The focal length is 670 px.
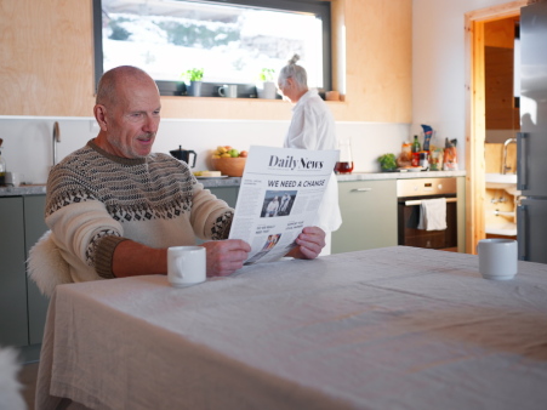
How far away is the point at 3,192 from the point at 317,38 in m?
2.73

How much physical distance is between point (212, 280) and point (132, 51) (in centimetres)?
313

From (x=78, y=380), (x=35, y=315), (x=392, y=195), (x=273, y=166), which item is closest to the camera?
(x=78, y=380)

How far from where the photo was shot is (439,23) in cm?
515

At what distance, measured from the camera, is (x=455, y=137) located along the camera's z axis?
5.09 metres

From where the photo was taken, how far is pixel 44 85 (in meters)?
3.67

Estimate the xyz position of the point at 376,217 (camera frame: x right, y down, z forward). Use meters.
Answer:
(0.71, 0.09, 4.63)

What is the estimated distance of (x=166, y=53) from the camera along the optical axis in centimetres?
438

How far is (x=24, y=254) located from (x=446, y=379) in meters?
2.86

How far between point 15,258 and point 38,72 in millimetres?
1056

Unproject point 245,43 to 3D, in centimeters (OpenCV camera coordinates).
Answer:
(-19, -113, 470)

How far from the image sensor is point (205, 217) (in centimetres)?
204

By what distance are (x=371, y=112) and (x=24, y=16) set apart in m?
2.56

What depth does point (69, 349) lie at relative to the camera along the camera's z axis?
50.0 inches

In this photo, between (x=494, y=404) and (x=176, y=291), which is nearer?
(x=494, y=404)

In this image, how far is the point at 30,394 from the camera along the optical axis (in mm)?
2783

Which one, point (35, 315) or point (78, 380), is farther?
point (35, 315)

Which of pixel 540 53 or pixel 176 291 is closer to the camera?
pixel 176 291

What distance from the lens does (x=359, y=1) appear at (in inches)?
196

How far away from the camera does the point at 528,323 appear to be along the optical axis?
3.42 feet

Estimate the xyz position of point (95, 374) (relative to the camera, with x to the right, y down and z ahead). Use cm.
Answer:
(-31, 30, 118)

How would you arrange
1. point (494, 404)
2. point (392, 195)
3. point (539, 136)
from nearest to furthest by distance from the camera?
point (494, 404) < point (539, 136) < point (392, 195)

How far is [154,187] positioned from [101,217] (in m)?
0.33
